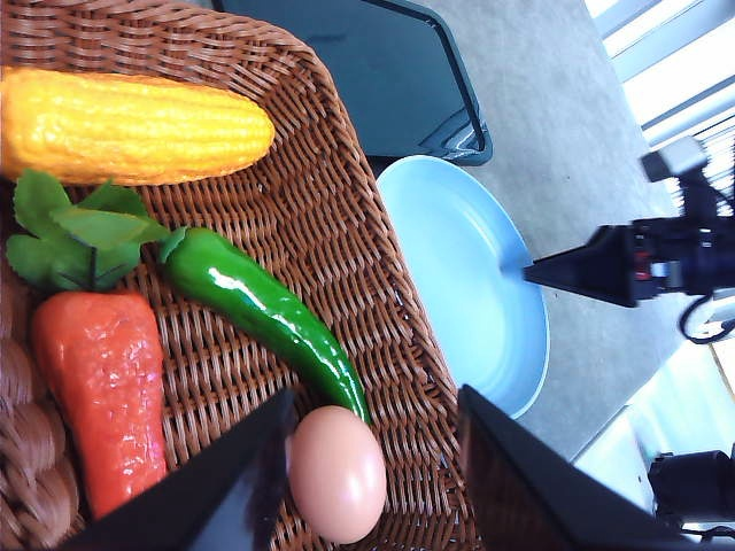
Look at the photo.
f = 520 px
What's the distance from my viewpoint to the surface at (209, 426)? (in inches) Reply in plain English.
The camera is separated from the surface at (209, 426) by 9.4 inches.

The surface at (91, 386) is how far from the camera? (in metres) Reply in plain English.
The camera is separated from the surface at (91, 386) by 0.181 metres.

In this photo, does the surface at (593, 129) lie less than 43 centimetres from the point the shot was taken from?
No.

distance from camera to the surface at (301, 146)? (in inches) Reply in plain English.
The range from the camera to the surface at (301, 146) is 11.7 inches.

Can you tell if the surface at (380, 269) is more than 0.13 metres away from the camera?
Yes.

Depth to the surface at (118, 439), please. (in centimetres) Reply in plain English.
From where the picture was taken, the surface at (118, 439) is about 18.4 centimetres away.

